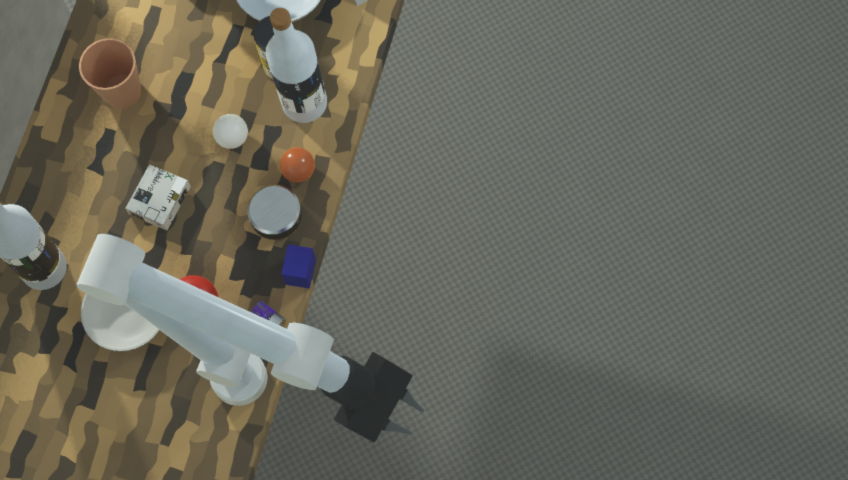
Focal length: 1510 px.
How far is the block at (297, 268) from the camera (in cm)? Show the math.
True span: about 6.2 cm
Endpoints: (294, 285), (302, 247)
Span in pixels = sqrt((302 - 294)^2 + (285 - 247)^2) = 39 px
Distance from the camera = focal length * true span / span in pixels = 1510 * 6.2 / 39 = 240.1 cm
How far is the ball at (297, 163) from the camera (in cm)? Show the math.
True span: about 5.5 cm
Endpoints: (297, 147), (297, 181)
Span in pixels = 181 - 147 = 34 px
Distance from the camera = focal length * true span / span in pixels = 1510 * 5.5 / 34 = 244.3 cm
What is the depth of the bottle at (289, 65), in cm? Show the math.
True span: about 7.3 cm
Endpoints: (271, 71), (316, 58)
Span in pixels = sqrt((316 - 271)^2 + (71 - 58)^2) = 47 px
Distance from the camera = focal length * true span / span in pixels = 1510 * 7.3 / 47 = 234.5 cm
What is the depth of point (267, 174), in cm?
248.1
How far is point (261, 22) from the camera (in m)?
2.438
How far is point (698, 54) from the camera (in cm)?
353.2
